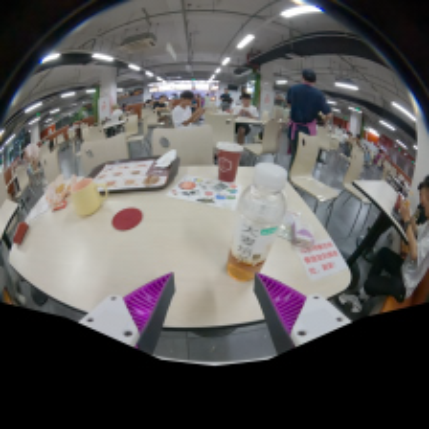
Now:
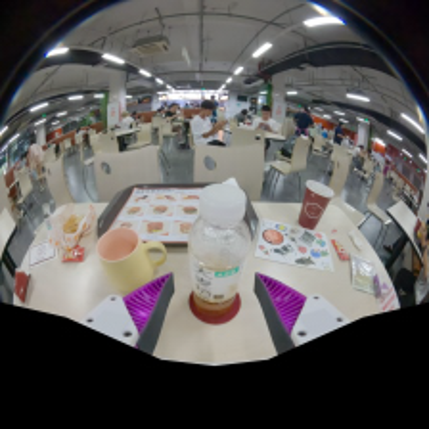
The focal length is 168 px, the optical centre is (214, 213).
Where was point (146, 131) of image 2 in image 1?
[133, 122]
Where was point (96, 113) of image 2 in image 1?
[88, 108]
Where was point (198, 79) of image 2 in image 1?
[188, 70]
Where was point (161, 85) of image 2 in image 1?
[152, 77]
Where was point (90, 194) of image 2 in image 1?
hidden
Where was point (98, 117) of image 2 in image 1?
[90, 111]
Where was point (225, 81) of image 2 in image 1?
[214, 71]
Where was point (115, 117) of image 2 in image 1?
[106, 111]
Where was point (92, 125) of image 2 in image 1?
[84, 119]
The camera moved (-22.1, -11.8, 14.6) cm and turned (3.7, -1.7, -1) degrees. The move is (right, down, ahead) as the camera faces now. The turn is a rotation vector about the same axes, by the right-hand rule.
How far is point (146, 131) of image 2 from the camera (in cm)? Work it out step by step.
Match in image 1: (133, 122)
Lens distortion: too large to triangulate
Estimated depth ≈ 279.0 cm
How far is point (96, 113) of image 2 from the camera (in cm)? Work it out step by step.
Match in image 1: (88, 108)
Lens distortion: too large to triangulate
Estimated depth ≈ 469.9 cm
